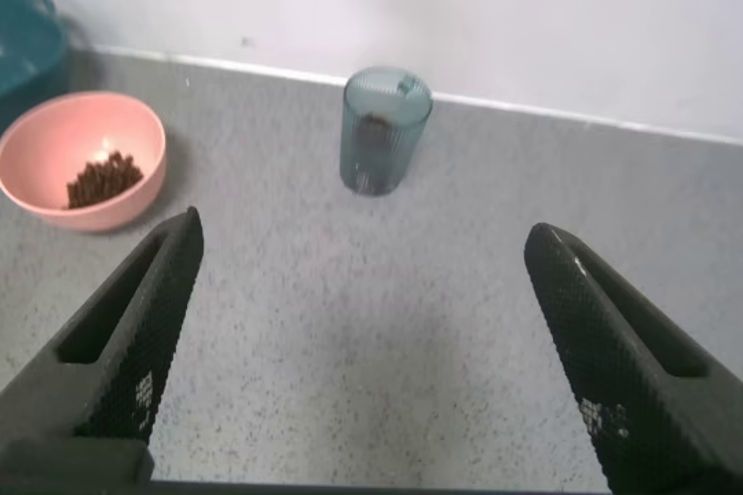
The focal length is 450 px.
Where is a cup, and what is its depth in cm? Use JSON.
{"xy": [384, 129], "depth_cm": 39.8}
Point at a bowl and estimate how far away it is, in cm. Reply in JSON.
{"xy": [37, 135], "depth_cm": 43.1}
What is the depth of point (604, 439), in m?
0.087
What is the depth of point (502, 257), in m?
0.462
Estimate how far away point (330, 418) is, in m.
0.369
